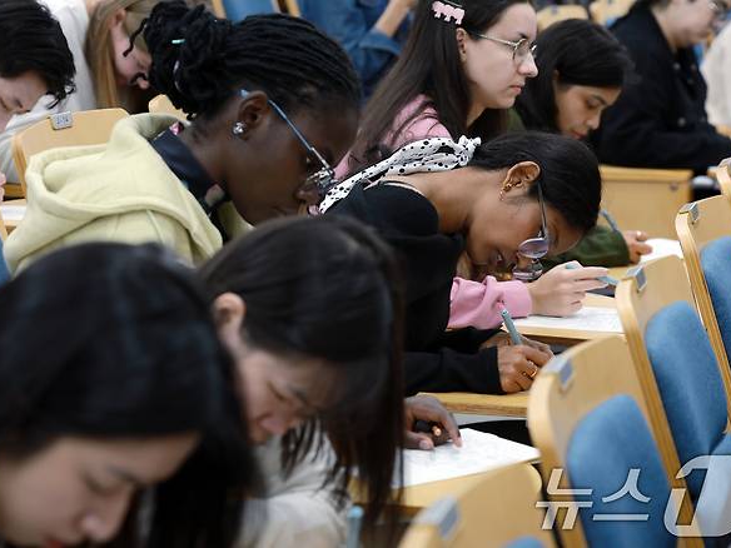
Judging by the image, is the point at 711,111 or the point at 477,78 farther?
the point at 711,111

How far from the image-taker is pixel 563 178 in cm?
437

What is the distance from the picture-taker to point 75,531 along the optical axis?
1869 mm

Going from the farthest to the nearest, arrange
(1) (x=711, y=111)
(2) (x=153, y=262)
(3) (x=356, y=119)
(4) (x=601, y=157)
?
(1) (x=711, y=111) → (4) (x=601, y=157) → (3) (x=356, y=119) → (2) (x=153, y=262)

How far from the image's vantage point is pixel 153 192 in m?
3.54

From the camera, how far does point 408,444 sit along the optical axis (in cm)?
344

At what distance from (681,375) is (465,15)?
2.52 m

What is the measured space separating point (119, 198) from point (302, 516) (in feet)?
2.84

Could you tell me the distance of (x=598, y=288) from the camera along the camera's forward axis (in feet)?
18.1

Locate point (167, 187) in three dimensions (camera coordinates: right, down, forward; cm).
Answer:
(-31, -14, 358)

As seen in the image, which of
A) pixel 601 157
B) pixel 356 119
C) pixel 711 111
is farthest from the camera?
pixel 711 111

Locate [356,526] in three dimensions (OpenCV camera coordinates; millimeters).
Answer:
(-12, 313, 2858)

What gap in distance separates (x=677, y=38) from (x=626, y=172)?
728mm

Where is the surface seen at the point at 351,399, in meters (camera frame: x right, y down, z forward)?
(-0.02, 0.13, 2.46)

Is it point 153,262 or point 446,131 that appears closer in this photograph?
point 153,262

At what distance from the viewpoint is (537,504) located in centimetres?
244

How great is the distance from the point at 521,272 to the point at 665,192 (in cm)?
380

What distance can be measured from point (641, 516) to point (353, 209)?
1310mm

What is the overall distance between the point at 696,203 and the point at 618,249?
1.56 metres

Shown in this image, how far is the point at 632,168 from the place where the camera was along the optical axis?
8.65 metres

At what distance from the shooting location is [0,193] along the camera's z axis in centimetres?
535

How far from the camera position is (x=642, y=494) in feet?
9.42

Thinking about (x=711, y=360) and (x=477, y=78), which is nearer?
(x=711, y=360)
